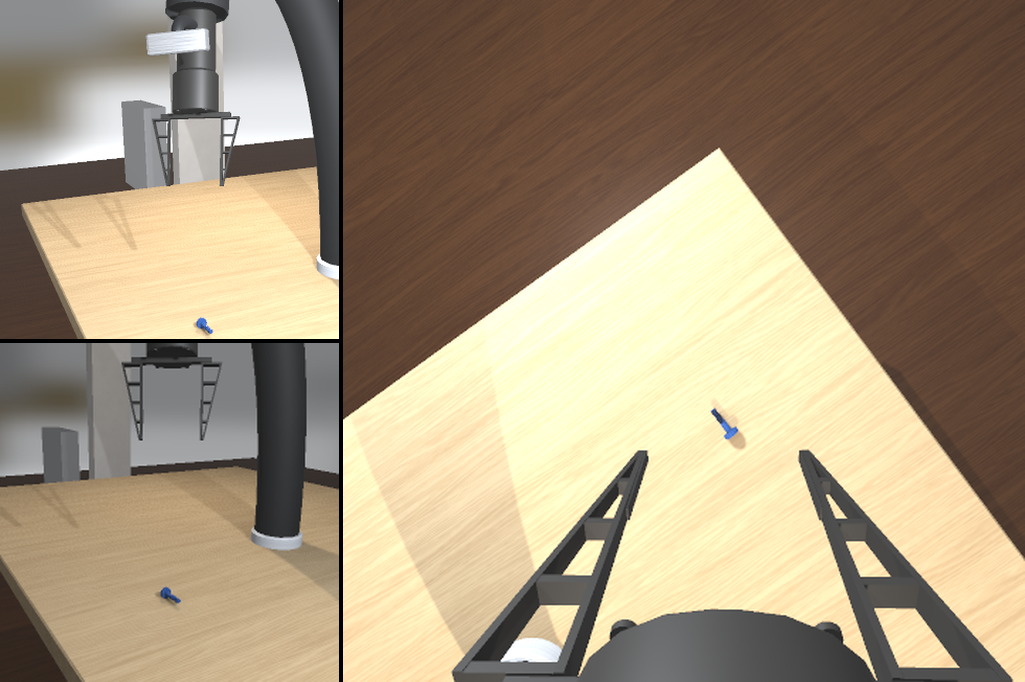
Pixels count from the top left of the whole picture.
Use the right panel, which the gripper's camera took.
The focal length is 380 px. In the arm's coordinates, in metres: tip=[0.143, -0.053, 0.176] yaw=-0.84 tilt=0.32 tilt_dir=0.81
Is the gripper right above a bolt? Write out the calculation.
Bolt: at (724, 425)
Where the gripper would land: (728, 400)
Gap right in the image ≈ -0.004 m
Gap up in the image ≈ -0.022 m
Image right, in the arm's axes = (cos(yaw), sin(yaw)) = (cos(-0.84), sin(-0.84)) = (0.667, -0.745)
Image up, in the arm's axes = (-sin(yaw), cos(yaw)) = (0.745, 0.667)
Move = gap right × image right + gap up × image up = -0.004 × (0.667, -0.745) + (-0.022) × (0.745, 0.667) = (-0.019, -0.012) m
Goal = tip + move = (0.143, -0.053) + (-0.019, -0.012) = (0.124, -0.065) m
Length of the move = √((-0.019)² + (-0.012)²) = 0.022 m
Lined up (within 0.02 m)? 0.022 ≥ 0.02, so no
